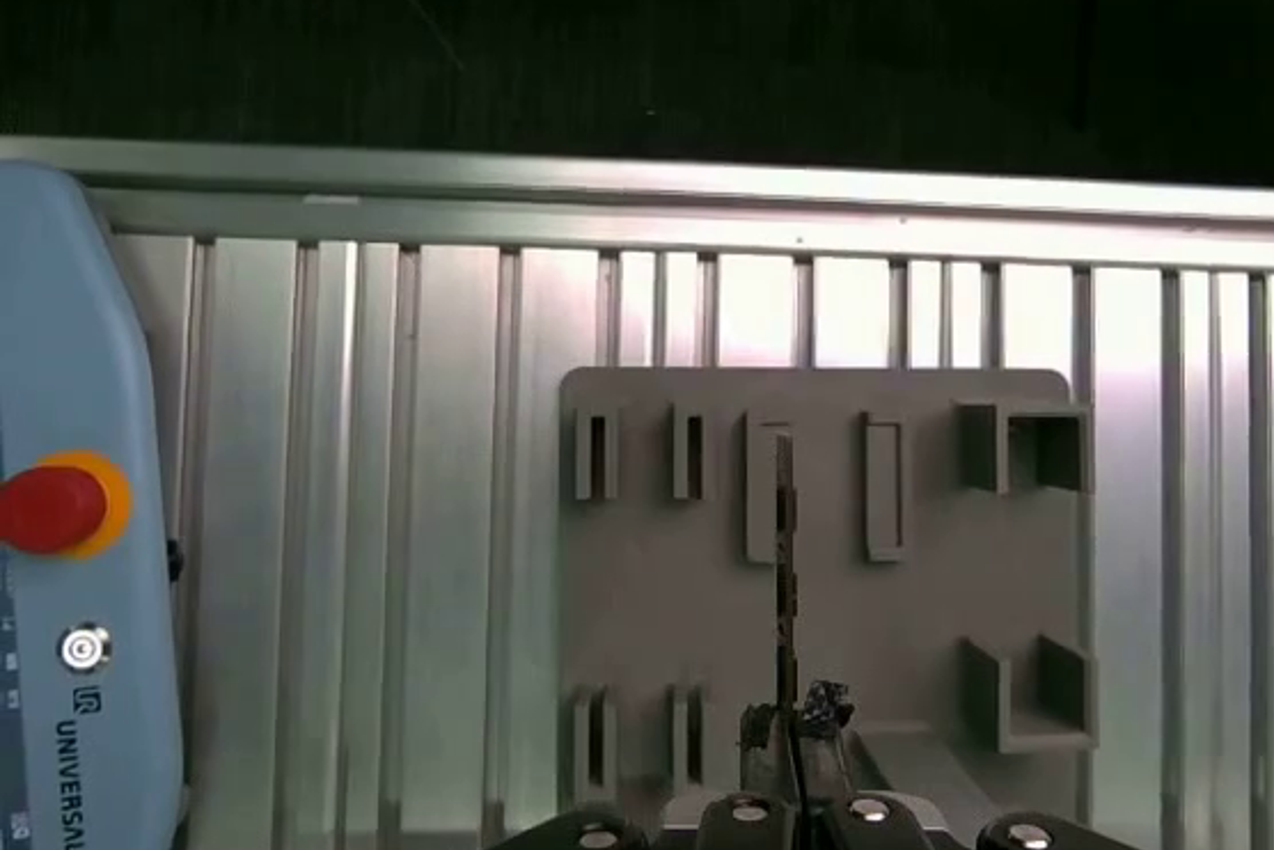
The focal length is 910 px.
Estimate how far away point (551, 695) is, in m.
0.354
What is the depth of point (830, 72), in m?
1.166
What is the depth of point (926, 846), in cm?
10.5
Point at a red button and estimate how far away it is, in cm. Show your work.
Pixel: (53, 507)
Edges: (53, 468), (53, 553)
Apparent size = 553 - 468 = 85 px
Actual size ~ 2.8 cm
Depth = focal length * actual size / apparent size = 910 * 2.8 / 85 = 30.0 cm
